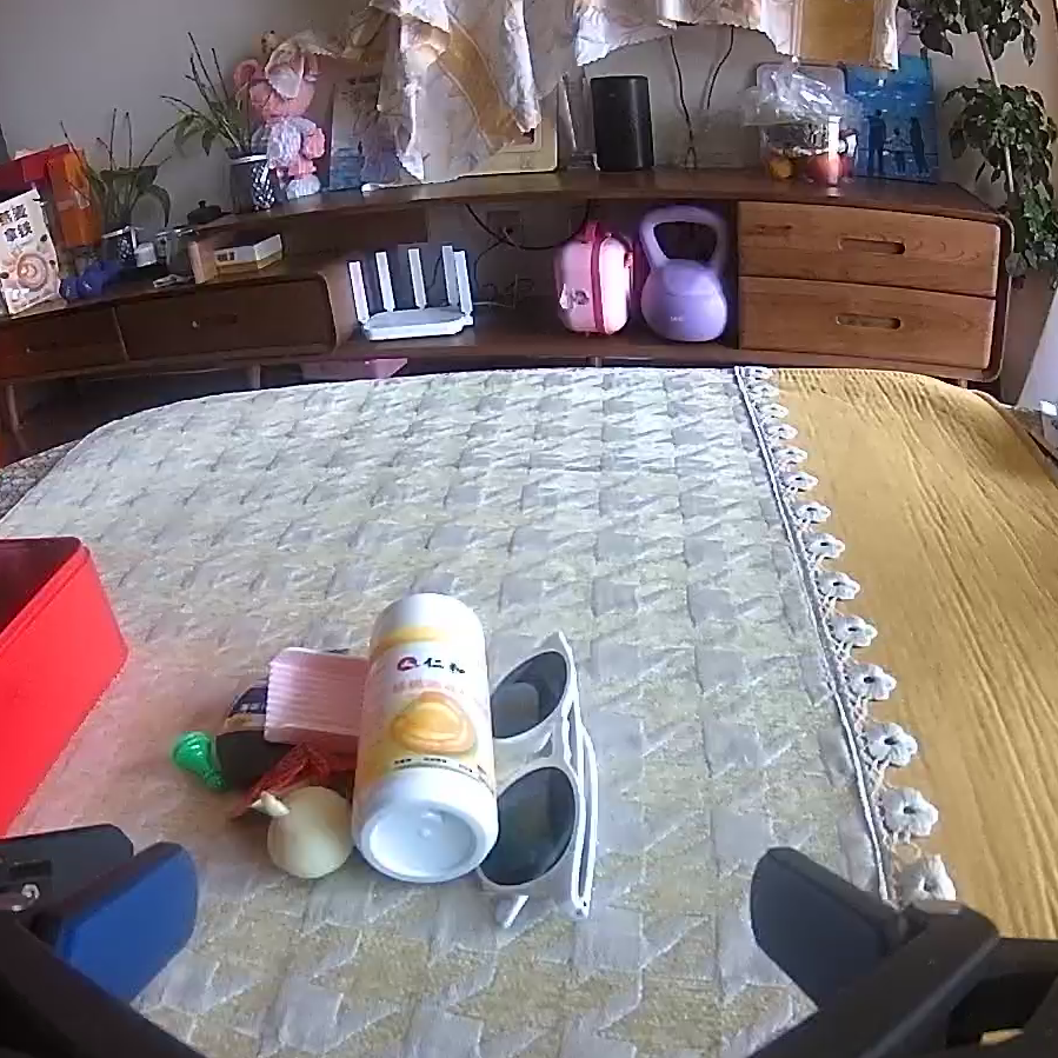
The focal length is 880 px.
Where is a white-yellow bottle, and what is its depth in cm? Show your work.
Location: (427, 772)
Edges: (360, 737), (490, 737)
Size in the image = 490 - 360 = 130 px
Physical size: about 4.1 cm
Depth = focal length * physical size / size in the image = 880 * 4.1 / 130 = 27.8 cm
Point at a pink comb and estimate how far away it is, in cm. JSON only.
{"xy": [317, 692], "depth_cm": 33.0}
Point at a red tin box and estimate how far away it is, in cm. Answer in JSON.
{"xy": [28, 656], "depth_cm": 32.8}
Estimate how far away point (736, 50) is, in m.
1.460
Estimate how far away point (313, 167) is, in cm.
181.0
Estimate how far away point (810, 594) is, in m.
0.378
